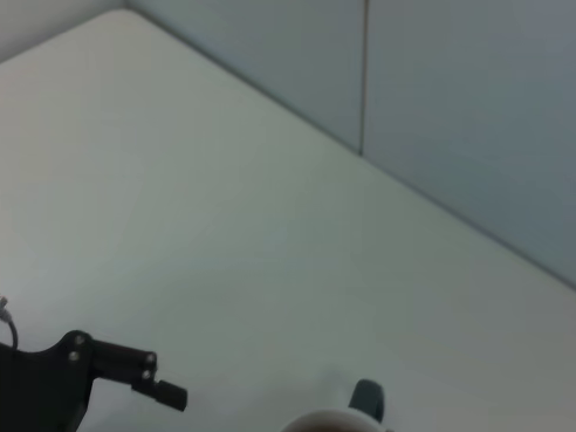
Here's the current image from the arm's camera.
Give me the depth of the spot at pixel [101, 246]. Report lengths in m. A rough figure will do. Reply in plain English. The camera sees the spot at pixel [101, 246] at a depth of 0.60 metres.
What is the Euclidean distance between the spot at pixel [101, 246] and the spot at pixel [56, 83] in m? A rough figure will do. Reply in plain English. In the real scene, the spot at pixel [101, 246] and the spot at pixel [56, 83] are separated by 0.25 metres, point to point.
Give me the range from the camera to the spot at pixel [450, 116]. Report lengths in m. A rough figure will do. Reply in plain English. The spot at pixel [450, 116] sits 0.54 metres from the camera.
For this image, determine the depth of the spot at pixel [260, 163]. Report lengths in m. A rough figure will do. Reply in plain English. The distance between the lens and the spot at pixel [260, 163] is 0.66 metres.
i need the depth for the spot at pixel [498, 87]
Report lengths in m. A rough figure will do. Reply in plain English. By my estimate, the spot at pixel [498, 87] is 0.50 metres from the camera.
